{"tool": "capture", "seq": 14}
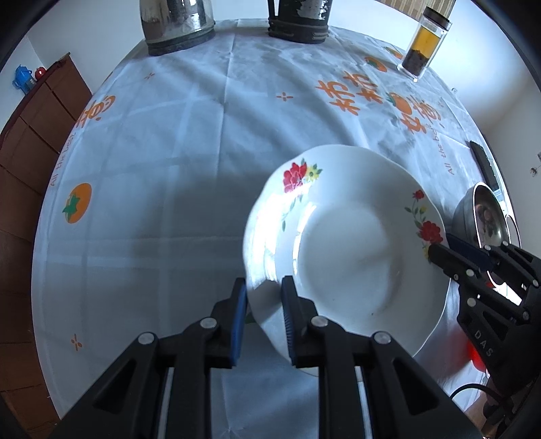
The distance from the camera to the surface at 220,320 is 0.080 m.
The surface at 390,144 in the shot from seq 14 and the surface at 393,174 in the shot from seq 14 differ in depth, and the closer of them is the surface at 393,174 in the shot from seq 14.
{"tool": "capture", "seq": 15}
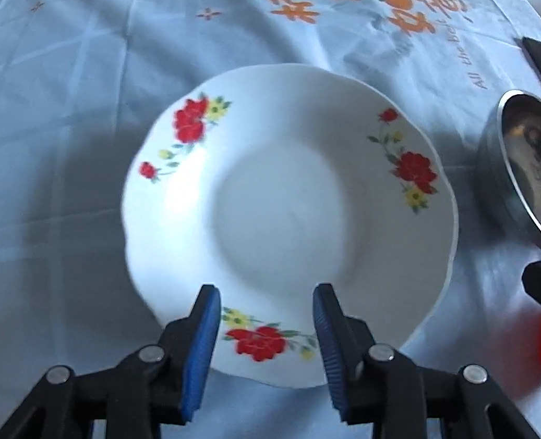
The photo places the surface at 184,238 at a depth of 0.167 m.
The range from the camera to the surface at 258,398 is 0.164 m.
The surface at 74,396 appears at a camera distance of 0.059 m.
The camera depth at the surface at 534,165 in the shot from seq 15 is 0.193 m.
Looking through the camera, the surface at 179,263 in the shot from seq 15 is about 0.160 m away.
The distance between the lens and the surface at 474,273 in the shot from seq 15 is 0.194 m.
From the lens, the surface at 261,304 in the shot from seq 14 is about 0.112 m away.
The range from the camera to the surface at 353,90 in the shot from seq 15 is 0.177 m.
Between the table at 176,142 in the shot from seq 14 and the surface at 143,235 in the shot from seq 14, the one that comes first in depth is the surface at 143,235 in the shot from seq 14.
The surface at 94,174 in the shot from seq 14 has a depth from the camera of 0.182 m.
